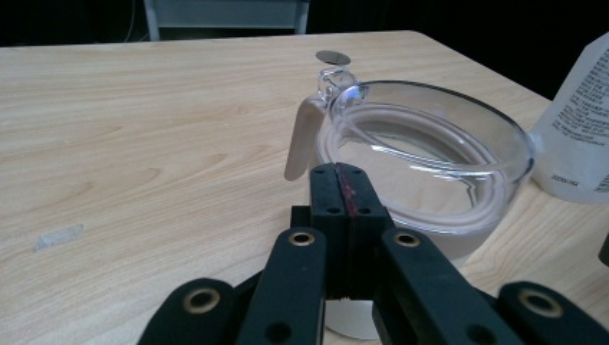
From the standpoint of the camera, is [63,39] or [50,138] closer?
[50,138]

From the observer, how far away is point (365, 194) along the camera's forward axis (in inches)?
3.47

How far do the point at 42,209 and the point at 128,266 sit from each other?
72mm

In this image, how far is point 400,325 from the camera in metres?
0.066

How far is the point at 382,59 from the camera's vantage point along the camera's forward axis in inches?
17.87

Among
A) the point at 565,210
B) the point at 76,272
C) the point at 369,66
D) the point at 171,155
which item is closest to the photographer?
the point at 76,272

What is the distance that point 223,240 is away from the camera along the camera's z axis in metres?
0.192

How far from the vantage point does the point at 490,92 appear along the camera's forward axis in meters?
0.425

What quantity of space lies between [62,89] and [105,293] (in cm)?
21.9

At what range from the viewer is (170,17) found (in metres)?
1.391

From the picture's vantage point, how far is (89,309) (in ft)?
0.499

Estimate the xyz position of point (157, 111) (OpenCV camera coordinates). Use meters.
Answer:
(-0.133, -0.055, 0.279)

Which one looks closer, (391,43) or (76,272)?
(76,272)

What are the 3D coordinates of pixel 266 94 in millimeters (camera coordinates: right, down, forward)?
(-41, -84, 331)

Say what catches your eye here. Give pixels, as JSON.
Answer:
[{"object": "wire clasp fitting", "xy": [335, 78]}]

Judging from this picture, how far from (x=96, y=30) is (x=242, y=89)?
1402 millimetres

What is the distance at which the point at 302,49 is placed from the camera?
0.437 meters

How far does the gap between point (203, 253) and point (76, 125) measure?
0.538ft
